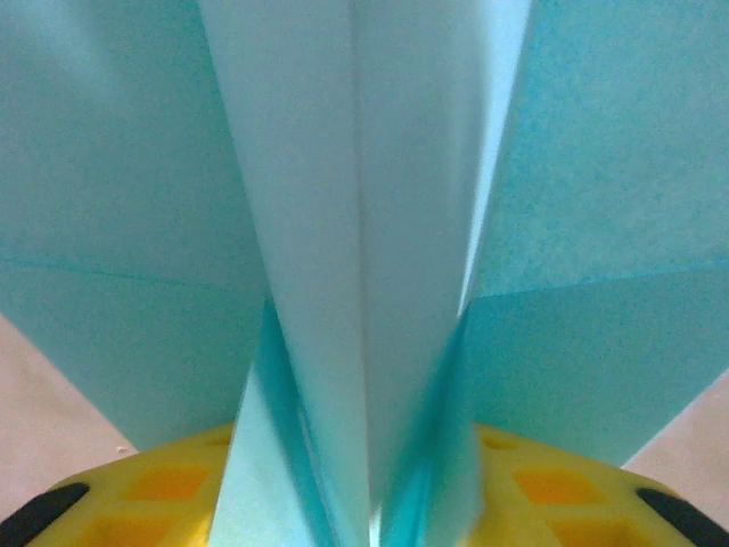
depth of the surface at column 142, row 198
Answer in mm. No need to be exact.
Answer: 88mm
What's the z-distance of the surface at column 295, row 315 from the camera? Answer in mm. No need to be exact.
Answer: 87mm
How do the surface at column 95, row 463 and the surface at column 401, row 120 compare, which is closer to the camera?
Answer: the surface at column 401, row 120
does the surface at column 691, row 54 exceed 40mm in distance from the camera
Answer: yes
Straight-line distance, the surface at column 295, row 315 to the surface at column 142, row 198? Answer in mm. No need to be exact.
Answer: 38mm
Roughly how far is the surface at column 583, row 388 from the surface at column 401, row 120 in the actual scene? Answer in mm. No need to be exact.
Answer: 63mm
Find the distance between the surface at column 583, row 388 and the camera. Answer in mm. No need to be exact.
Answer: 89mm
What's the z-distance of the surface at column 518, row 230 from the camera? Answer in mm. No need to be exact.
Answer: 85mm
